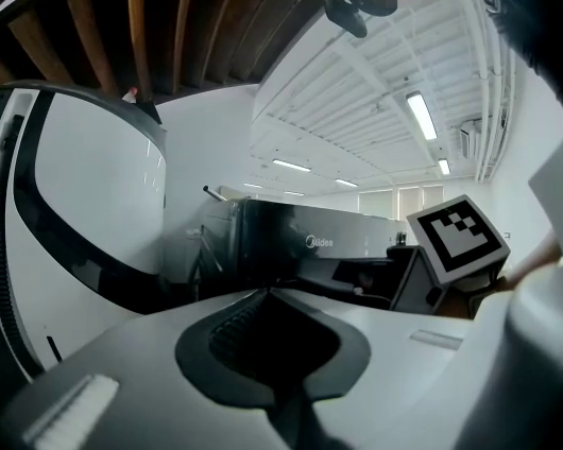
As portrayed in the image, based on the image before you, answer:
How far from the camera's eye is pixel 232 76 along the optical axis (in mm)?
1302

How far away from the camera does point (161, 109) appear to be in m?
1.040

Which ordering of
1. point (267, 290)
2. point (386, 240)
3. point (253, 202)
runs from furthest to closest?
point (386, 240)
point (253, 202)
point (267, 290)

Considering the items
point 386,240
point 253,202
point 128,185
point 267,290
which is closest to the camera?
point 267,290

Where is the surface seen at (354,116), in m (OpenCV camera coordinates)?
(1.227, -1.759, 2.188)

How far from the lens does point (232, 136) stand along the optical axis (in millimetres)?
1535

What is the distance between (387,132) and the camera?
8.000 feet

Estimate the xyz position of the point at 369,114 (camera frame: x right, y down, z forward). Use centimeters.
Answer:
(143.8, -174.1, 206.7)

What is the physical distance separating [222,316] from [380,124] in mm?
3340

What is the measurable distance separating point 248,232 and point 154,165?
302 mm

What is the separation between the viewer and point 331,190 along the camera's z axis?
5989 millimetres

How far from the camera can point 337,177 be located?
16.781 feet

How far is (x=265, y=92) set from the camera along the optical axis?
156.5 centimetres

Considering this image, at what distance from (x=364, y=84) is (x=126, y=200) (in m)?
2.551

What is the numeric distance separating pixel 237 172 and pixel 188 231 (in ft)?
2.883

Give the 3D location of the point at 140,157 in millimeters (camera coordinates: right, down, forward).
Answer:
(-277, -130, 232)

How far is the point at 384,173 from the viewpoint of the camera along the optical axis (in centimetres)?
444.5

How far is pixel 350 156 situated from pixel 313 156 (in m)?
0.911

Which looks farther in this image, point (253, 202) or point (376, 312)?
point (253, 202)

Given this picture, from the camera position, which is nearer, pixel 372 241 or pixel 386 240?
pixel 372 241

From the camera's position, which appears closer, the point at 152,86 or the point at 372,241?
the point at 372,241

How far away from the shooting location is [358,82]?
1.481m

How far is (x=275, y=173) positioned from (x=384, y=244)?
15.495ft
